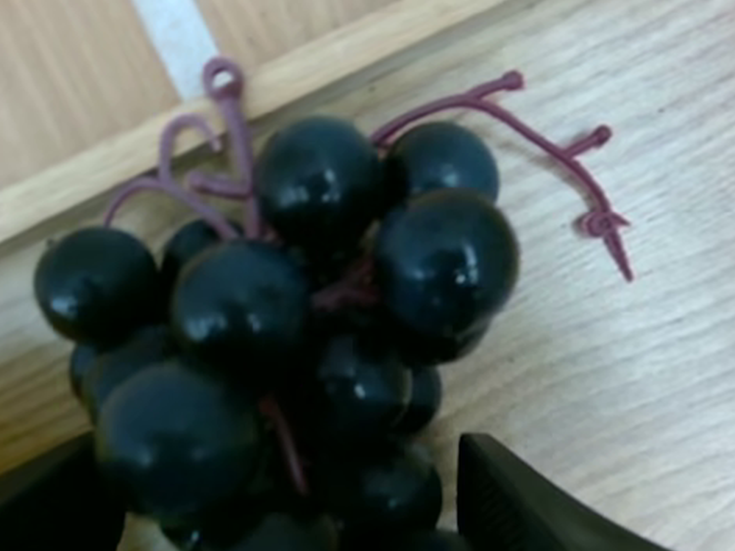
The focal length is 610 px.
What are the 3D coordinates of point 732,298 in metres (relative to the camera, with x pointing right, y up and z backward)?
(0.079, -0.005, -0.131)

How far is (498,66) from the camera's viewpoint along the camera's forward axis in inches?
4.96

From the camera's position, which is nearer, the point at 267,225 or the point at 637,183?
the point at 267,225

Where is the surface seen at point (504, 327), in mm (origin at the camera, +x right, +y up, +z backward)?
(29, -11, -130)

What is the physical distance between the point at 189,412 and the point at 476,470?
5.2 cm

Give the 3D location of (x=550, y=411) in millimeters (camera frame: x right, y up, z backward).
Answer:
(40, -30, -132)

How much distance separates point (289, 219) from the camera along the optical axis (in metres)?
0.093

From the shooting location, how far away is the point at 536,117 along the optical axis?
0.127m

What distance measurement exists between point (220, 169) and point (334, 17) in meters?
0.044

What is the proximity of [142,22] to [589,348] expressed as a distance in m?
0.121

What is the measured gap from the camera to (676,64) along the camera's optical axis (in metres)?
0.127

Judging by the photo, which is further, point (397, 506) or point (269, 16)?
point (269, 16)

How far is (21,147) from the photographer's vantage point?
0.134m

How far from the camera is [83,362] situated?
101 millimetres

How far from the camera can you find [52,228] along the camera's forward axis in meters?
0.120

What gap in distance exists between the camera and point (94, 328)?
9.7 centimetres

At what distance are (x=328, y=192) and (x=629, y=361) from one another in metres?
0.081

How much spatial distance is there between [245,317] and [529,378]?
0.072 meters

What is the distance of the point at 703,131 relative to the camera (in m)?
0.129
